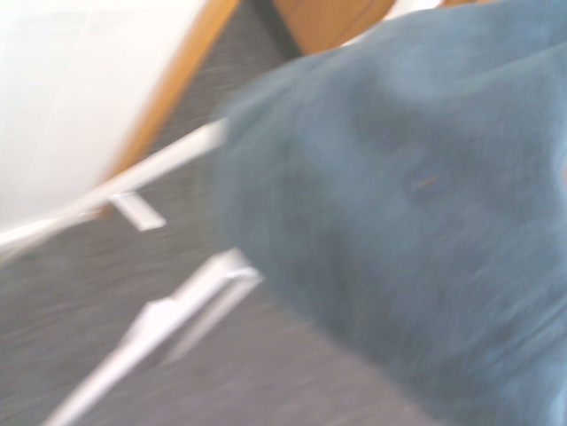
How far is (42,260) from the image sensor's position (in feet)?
4.717

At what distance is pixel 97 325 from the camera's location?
1.457m

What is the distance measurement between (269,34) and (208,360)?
134.5cm

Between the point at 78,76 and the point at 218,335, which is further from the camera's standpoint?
the point at 218,335

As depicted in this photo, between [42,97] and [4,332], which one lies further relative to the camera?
[4,332]

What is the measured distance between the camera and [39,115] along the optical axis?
2.733 feet

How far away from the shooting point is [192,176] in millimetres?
1779

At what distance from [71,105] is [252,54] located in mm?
1387

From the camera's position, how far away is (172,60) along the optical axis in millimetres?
906

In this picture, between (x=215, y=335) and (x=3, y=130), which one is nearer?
(x=3, y=130)

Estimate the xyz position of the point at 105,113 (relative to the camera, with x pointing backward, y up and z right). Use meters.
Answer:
(-0.946, 0.166, -0.313)

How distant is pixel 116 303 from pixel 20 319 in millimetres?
240

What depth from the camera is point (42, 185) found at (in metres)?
1.060

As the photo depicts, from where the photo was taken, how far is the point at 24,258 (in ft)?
4.648

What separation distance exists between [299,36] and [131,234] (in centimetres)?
101.0

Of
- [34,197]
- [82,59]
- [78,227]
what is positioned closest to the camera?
[82,59]

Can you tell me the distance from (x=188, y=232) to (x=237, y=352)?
40.0 centimetres

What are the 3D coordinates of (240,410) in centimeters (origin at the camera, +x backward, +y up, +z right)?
(-157.8, -59.1, -12.9)

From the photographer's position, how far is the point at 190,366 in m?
1.550

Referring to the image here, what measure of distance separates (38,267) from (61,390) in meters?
0.322

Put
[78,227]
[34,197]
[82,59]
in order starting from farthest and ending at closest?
[78,227] > [34,197] > [82,59]

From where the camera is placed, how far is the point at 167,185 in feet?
5.629

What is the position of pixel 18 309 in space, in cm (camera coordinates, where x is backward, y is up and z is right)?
(-137.0, -25.6, -67.3)
